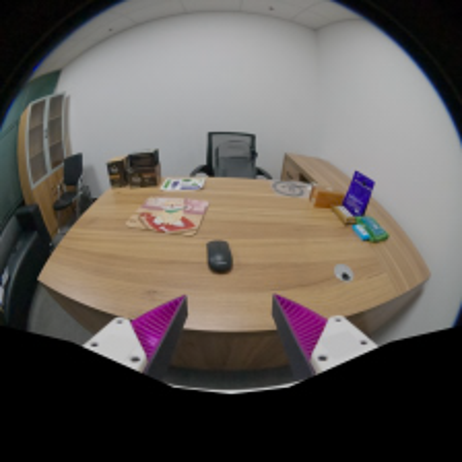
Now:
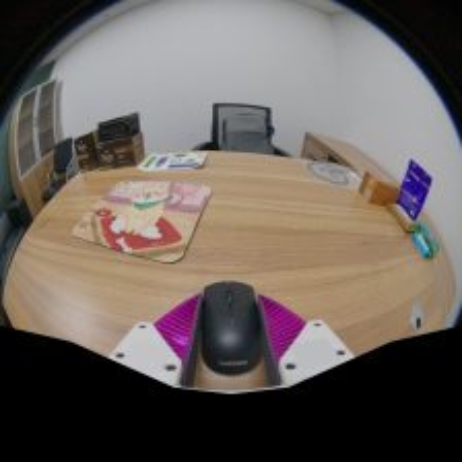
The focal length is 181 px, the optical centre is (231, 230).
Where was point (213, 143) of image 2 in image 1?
[208, 166]
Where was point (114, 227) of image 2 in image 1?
[156, 221]
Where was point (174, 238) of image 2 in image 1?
[191, 225]
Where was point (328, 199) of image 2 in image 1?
[280, 205]
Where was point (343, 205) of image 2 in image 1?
[290, 209]
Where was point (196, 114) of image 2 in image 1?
[194, 139]
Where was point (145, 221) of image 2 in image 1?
[174, 218]
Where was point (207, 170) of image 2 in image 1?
[205, 190]
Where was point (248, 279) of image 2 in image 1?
[226, 240]
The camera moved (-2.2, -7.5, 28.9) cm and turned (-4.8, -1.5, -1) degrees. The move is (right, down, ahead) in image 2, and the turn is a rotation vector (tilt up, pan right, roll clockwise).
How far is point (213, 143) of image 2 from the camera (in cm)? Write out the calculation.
In image 1: (208, 166)
Lens distortion: too large to triangulate
Depth by eye ≈ 115.4 cm
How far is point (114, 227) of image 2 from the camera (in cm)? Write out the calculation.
In image 1: (156, 221)
Lens distortion: too large to triangulate
Depth by eye ≈ 27.3 cm
